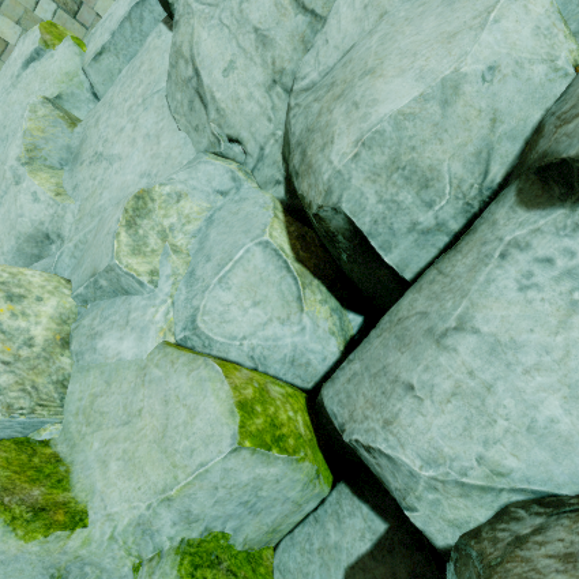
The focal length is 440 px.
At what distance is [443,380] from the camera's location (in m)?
2.21

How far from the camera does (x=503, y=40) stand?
2479mm

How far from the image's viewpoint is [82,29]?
9785mm

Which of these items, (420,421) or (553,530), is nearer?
(553,530)

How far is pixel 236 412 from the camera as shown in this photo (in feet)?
9.58

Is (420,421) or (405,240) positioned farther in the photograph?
(405,240)

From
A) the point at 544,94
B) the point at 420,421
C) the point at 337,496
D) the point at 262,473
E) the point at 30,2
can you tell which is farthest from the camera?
the point at 30,2

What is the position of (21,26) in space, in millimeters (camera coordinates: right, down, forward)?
(-5536, -5355, 9403)

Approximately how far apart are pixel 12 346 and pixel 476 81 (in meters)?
3.85

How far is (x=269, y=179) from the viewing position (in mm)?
4352

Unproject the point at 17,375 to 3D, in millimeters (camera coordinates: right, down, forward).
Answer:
(-2190, 700, 3407)

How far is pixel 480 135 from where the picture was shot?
2.58 metres

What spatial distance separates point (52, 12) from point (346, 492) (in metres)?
10.8

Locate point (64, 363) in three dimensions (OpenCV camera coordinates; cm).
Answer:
(-199, 66, 378)

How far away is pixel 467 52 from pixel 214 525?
3.41 meters

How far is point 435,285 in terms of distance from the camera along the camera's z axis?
2.60m

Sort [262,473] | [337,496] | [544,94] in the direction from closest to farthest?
[544,94] < [262,473] < [337,496]

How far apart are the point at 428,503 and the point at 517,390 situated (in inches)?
30.5

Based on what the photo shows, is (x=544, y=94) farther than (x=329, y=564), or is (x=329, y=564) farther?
(x=329, y=564)

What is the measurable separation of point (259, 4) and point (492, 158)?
2985mm

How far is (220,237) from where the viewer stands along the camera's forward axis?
3.94 meters

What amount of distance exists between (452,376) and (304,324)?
1585mm

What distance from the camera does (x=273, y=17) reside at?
4342 millimetres
